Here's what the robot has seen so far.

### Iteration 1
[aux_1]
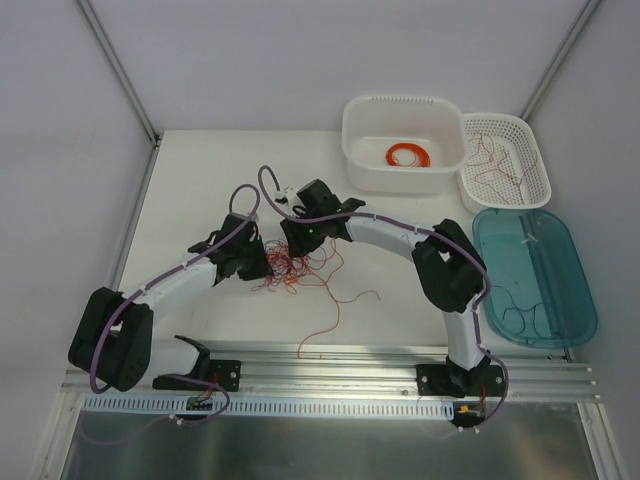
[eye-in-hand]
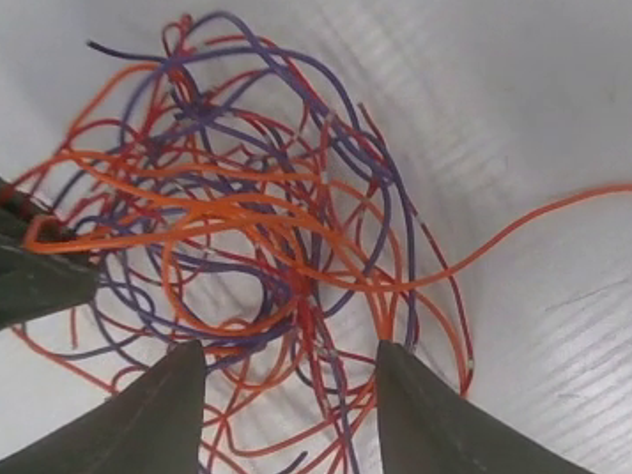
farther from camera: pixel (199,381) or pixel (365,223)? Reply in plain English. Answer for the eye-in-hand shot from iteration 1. It's pixel (365,223).

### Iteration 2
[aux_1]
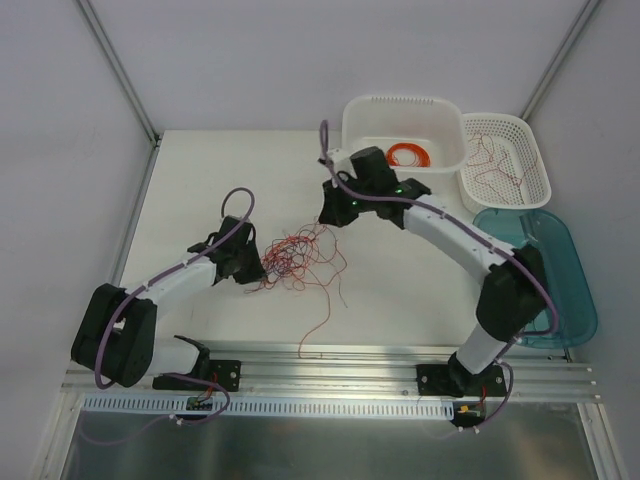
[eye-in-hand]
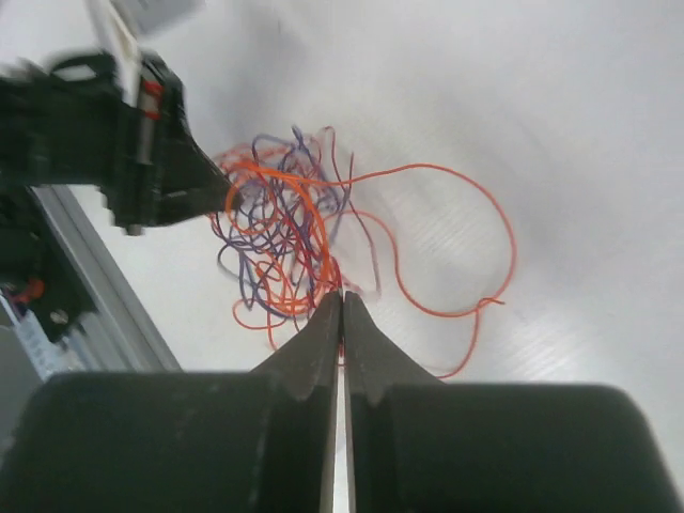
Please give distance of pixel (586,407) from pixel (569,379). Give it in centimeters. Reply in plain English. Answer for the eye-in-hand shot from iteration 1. I'd say 1.0 centimeters.
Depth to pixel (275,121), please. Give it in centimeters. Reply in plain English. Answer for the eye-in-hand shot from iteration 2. Looks like 36.0 centimeters.
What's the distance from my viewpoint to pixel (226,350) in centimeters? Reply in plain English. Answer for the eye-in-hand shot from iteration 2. 37.9 centimeters from the camera.
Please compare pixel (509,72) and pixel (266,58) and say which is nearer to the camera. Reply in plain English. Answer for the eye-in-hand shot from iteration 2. It looks like pixel (509,72) is nearer.
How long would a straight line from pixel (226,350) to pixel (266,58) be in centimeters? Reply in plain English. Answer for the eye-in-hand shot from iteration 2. Around 26.2 centimeters.
